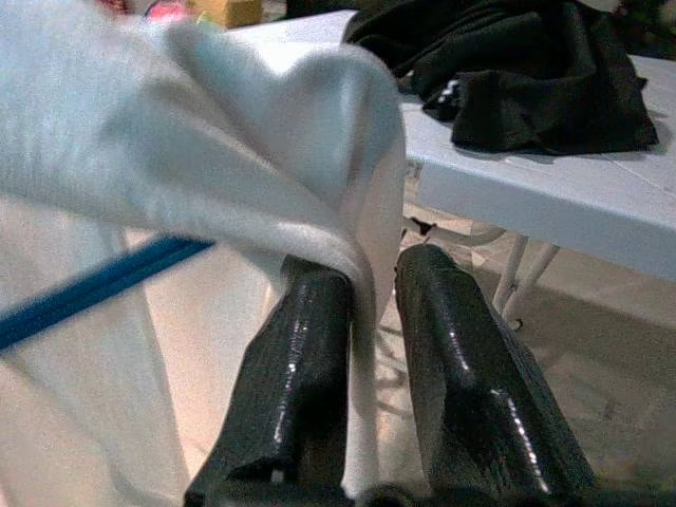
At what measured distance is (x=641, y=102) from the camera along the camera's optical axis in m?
0.426

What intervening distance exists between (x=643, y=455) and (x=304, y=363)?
1.265 metres

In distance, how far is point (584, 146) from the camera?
1.352 feet

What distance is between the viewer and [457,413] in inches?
2.36

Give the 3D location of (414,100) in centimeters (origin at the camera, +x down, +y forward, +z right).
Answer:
(-17.1, 49.3, 9.0)

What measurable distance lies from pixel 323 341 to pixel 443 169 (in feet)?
1.089

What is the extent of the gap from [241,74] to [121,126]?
0.029m

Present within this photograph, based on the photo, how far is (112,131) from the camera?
8.1 centimetres

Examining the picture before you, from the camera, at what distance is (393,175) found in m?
0.124

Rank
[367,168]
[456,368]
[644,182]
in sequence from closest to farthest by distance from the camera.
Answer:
[456,368] → [367,168] → [644,182]

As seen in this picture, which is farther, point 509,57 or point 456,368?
point 509,57

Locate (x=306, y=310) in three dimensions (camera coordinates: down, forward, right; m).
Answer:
(0.010, 0.071, -0.005)

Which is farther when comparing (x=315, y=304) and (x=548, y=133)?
(x=548, y=133)

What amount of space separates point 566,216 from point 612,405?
100.7 cm

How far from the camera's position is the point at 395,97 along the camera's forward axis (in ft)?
0.370

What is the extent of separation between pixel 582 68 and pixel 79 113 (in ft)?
1.590

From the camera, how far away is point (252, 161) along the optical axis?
93 mm

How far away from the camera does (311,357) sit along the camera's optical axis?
62 mm

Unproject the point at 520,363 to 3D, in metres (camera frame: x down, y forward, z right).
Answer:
(0.016, 0.061, 0.026)

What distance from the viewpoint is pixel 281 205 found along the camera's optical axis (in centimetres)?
9.2

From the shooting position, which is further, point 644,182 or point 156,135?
point 644,182

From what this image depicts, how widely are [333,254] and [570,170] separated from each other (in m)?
0.370

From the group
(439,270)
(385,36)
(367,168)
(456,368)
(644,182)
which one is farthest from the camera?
(385,36)
